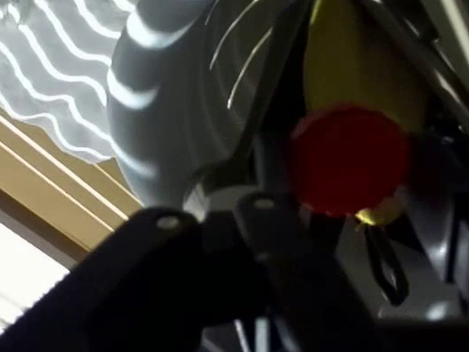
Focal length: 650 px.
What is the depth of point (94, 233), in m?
0.625
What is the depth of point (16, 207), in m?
0.607
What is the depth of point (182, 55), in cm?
24.3
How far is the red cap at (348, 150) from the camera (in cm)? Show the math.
Real size ≈ 2.7 cm
Opposite edges: (348, 104), (348, 214)
Apparent size = 214 - 104 = 110 px
Distance = focal length * real size / apparent size = 650 * 2.7 / 110 = 16.0 cm
